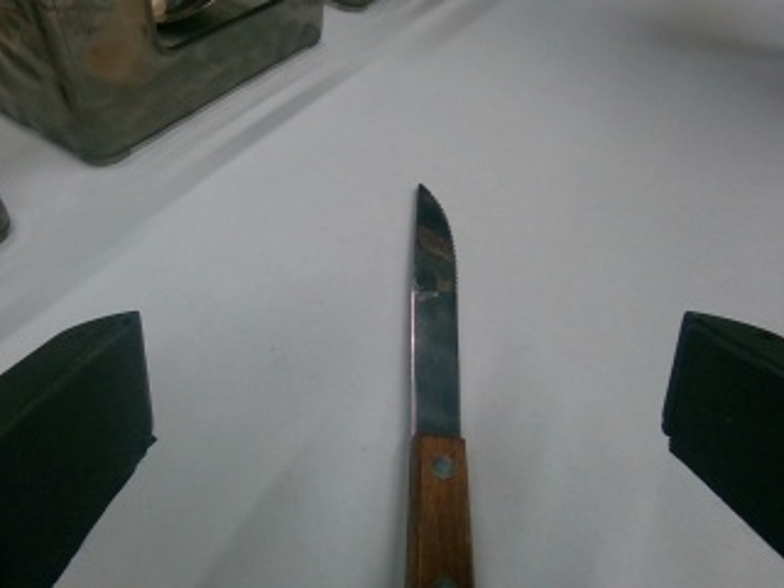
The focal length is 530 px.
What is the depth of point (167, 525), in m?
0.121
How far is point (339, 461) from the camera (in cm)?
13.6
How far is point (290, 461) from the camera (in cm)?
13.4
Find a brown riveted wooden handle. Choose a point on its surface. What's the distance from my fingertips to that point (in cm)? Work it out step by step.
Where the fingertips would meet: pixel (403, 329), depth ≈ 11.4 cm
Brown riveted wooden handle: pixel (439, 493), depth ≈ 12.2 cm
Forward = object depth − fingertip depth = 12.2 − 11.4 = 0.8 cm
Right of the fingertips ≈ 0.9 cm
Down from the fingertips ≈ 3.8 cm
Total distance = √(forward² + right² + down²) = √(0.8² + 0.9² + 3.8²) = 4.0 cm
